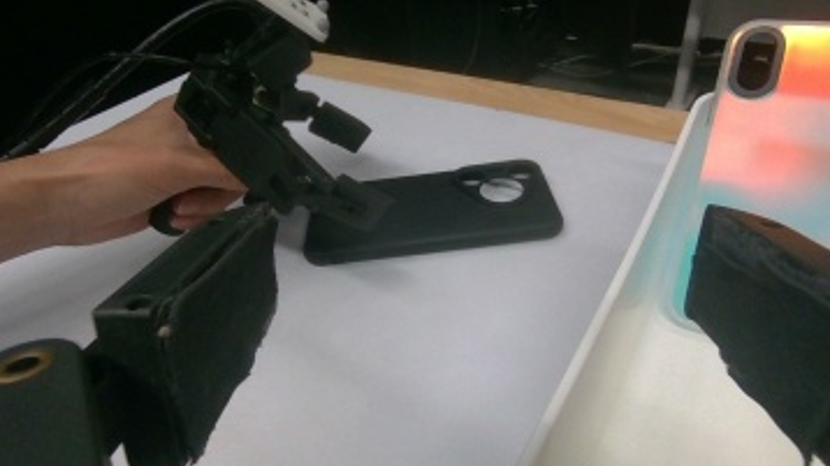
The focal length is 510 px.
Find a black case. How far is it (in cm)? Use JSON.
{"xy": [439, 223], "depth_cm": 32.1}
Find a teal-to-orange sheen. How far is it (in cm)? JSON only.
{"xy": [805, 144], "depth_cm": 22.3}
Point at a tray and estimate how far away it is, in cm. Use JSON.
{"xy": [622, 274], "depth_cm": 15.6}
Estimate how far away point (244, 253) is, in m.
0.080
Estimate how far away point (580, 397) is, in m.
0.147
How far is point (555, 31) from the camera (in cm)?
209.1
